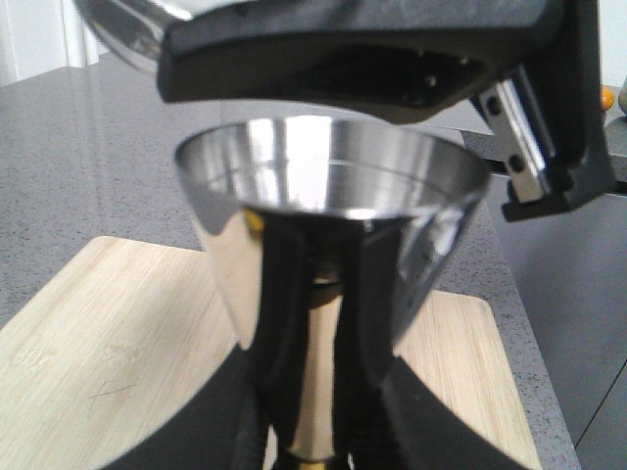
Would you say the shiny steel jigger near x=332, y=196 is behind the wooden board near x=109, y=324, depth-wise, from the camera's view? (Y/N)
N
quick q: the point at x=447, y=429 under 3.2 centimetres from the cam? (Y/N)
N
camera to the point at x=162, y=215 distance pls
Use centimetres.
42 centimetres from the camera.
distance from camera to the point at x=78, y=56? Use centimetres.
That's 79 centimetres.
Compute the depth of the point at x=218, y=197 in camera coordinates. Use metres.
About 0.06 metres.
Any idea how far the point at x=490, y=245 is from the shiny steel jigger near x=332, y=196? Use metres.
approx 0.36 metres
